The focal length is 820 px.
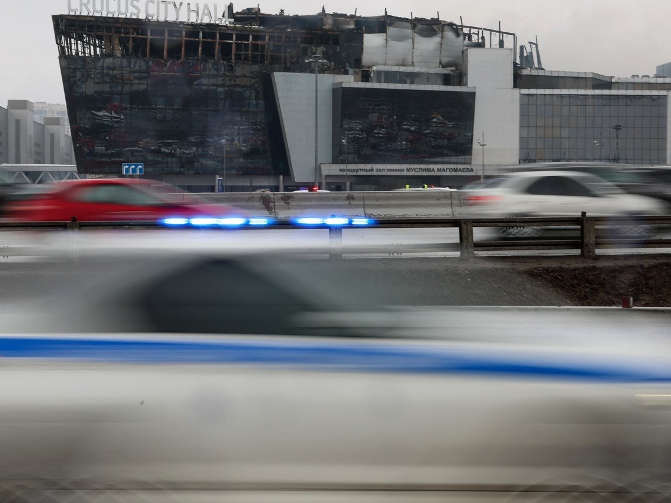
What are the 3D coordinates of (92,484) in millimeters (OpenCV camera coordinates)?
(-945, 905, 3171)

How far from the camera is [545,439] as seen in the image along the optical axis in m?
3.16

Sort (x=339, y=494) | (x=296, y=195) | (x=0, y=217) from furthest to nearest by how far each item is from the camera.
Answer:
(x=296, y=195), (x=0, y=217), (x=339, y=494)

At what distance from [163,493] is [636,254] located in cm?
1215

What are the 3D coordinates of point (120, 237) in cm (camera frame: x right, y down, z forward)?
(-118, -8, 448)

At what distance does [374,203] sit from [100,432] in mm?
23369

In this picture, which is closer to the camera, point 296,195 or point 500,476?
point 500,476

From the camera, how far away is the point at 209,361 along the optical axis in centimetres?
320

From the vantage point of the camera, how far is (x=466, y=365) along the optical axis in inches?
127

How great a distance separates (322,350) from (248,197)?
933 inches

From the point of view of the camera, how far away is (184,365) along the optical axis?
320 centimetres

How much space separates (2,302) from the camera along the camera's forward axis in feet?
37.1

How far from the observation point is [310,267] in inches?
149

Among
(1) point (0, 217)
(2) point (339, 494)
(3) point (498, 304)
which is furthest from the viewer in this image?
(1) point (0, 217)

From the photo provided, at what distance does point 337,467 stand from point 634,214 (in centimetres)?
1438

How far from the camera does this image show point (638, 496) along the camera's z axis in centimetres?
321

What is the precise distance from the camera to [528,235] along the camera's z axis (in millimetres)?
14609

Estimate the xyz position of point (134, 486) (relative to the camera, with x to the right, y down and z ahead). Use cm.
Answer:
(-77, 91, 315)

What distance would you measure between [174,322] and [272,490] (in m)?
0.81

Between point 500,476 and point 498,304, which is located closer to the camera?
point 500,476

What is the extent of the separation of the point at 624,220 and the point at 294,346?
11.9m

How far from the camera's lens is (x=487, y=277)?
1276 cm
